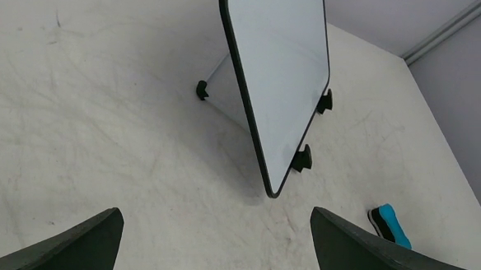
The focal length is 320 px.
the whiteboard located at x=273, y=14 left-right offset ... right 5 cm
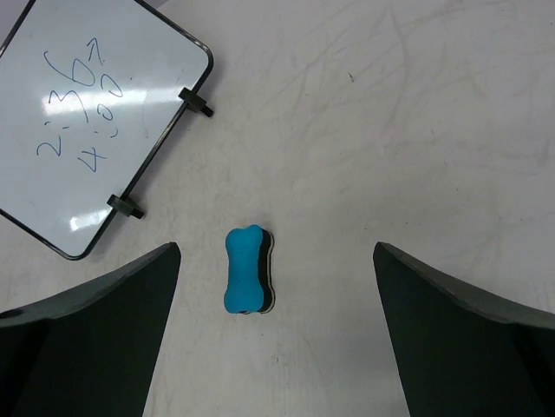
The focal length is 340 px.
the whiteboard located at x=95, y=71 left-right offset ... left 21 cm
